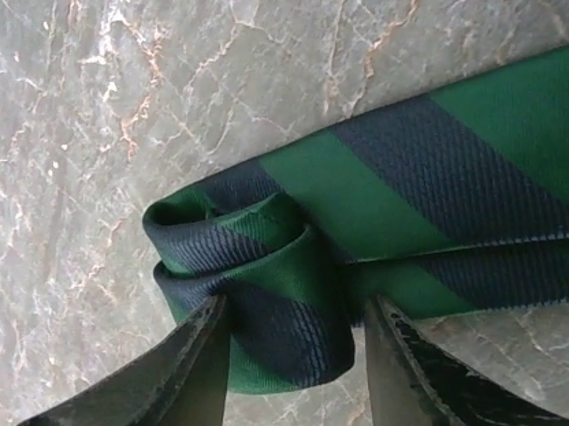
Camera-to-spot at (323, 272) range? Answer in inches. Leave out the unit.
5.4
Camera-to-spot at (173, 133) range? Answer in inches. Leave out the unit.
7.4
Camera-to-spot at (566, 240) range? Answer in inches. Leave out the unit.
4.2
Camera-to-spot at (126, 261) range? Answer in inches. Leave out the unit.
9.0
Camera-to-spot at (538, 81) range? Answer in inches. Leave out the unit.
4.0
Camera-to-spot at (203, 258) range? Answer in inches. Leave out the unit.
5.6
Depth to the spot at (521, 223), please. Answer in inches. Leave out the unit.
4.2
